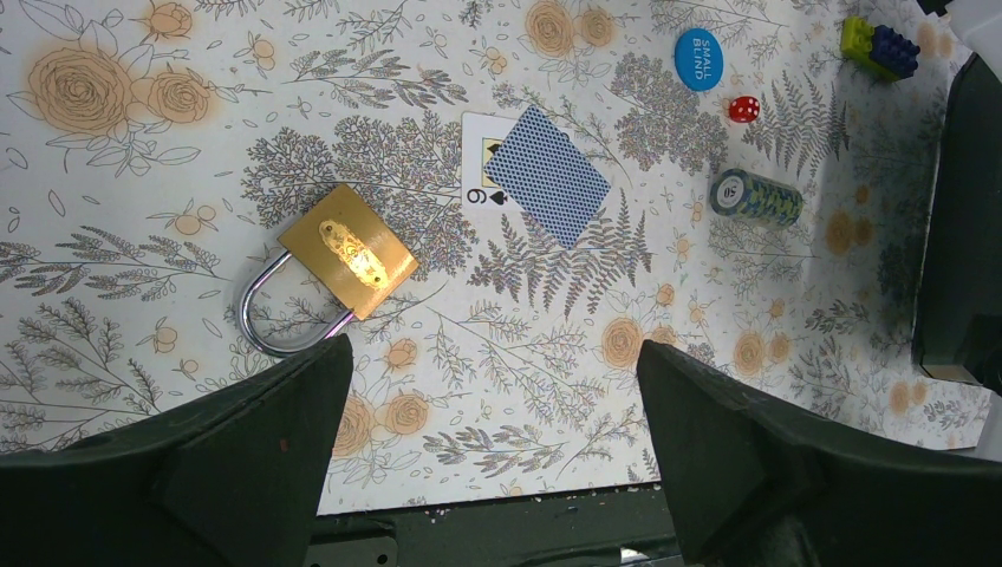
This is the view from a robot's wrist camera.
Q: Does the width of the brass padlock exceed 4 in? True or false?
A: false
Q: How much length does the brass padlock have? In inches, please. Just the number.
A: 3.9
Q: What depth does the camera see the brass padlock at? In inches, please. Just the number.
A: 11.3
